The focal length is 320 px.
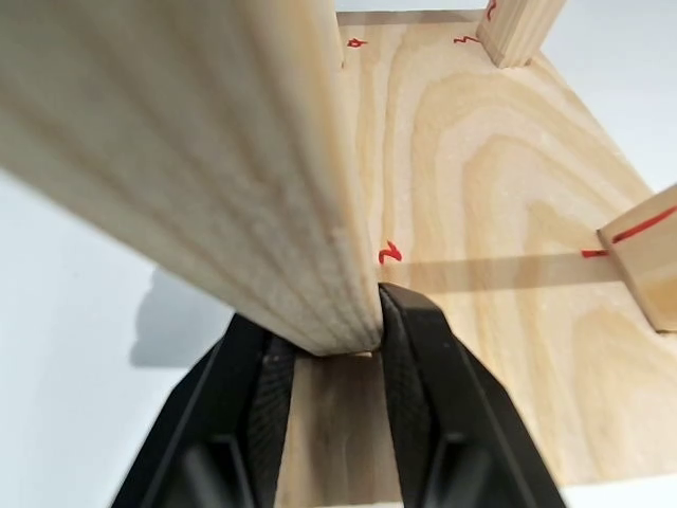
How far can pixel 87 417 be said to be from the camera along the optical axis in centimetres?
9.3

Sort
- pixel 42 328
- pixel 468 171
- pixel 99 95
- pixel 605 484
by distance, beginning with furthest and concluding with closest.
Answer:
1. pixel 468 171
2. pixel 42 328
3. pixel 605 484
4. pixel 99 95

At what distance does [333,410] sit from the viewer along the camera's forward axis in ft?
0.292

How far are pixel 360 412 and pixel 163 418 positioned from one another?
50mm

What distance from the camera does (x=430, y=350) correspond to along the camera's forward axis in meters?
0.062

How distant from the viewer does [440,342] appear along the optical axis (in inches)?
2.50

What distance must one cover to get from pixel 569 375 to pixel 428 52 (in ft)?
0.607

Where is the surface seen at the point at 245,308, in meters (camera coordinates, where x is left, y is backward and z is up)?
(0.017, -0.060, -0.007)

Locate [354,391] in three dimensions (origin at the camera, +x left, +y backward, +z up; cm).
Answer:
(-0.5, -9.1, -3.4)

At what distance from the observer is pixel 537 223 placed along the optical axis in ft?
0.389

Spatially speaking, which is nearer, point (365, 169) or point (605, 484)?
point (605, 484)

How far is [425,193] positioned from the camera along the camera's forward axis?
0.126 metres

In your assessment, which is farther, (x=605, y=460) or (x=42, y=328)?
(x=42, y=328)

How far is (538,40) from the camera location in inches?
6.66

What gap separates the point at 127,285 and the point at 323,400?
0.082 m

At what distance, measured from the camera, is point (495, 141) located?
144mm

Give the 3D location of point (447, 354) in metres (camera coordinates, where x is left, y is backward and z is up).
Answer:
(-0.021, -0.062, -0.016)

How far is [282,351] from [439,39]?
0.215 m

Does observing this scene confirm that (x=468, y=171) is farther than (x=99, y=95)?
Yes

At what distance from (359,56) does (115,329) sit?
0.606 feet

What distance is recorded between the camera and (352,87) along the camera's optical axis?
16.8cm

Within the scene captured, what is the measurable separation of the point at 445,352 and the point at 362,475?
4.4cm

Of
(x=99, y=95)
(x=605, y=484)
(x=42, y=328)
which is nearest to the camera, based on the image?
(x=99, y=95)
